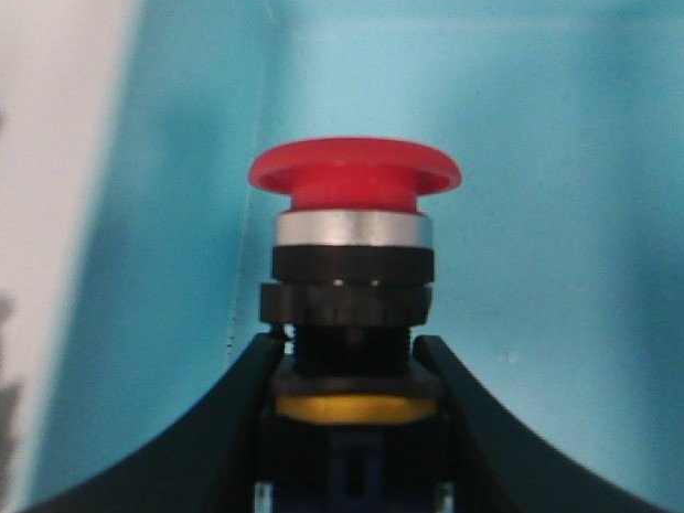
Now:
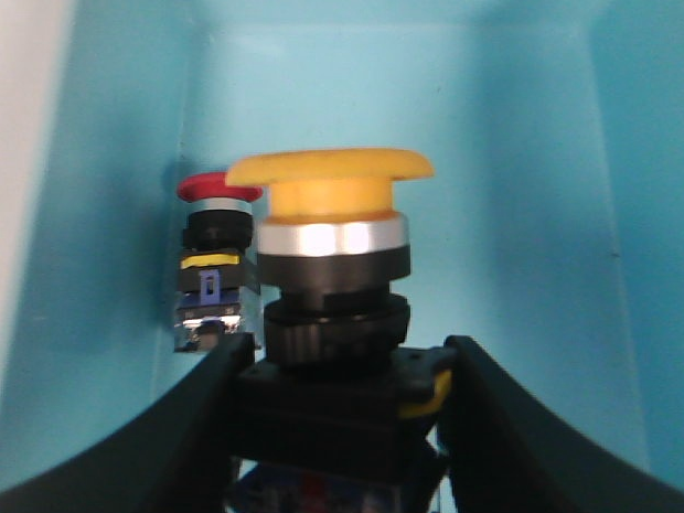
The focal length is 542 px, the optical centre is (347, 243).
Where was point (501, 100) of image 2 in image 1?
[643, 112]
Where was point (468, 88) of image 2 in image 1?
[601, 96]
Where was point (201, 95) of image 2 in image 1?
[279, 104]
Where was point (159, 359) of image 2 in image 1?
hidden
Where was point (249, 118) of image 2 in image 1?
[334, 131]
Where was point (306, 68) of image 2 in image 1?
[401, 73]
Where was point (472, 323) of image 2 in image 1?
[610, 392]
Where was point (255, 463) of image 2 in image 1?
on the gripper
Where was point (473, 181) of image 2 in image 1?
[609, 211]
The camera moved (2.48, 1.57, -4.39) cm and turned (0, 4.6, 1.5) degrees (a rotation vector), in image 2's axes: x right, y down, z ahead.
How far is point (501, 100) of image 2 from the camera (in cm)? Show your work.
Same point in image 1: (643, 112)
Lens distortion: small
With the camera's turn undone = (643, 112) rotated by (0, -4.6, -1.5) degrees = (585, 110)
Disparity in x = 585 - 501 = 84 px
Pixels from centre = 585 - 347 = 238 px
Depth = (focal length * move right - pixels from centre * move ahead) / disparity = (542 * 2.48 - 238 * (-4.39)) / 84 = (1344.16 - (-1044.82)) / 84 = 2388.98 / 84 = 28.4 cm
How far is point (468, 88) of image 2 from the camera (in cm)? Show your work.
Same point in image 1: (601, 96)
Lens distortion: small
With the camera's turn undone = (601, 96) rotated by (0, -4.6, -1.5) degrees = (546, 95)
Disparity in x = 546 - 468 = 78 px
Pixels from centre = 546 - 347 = 199 px
Depth = (focal length * move right - pixels from centre * move ahead) / disparity = (542 * 2.48 - 199 * (-4.39)) / 78 = (1344.16 - (-873.61)) / 78 = 2217.77 / 78 = 28.4 cm
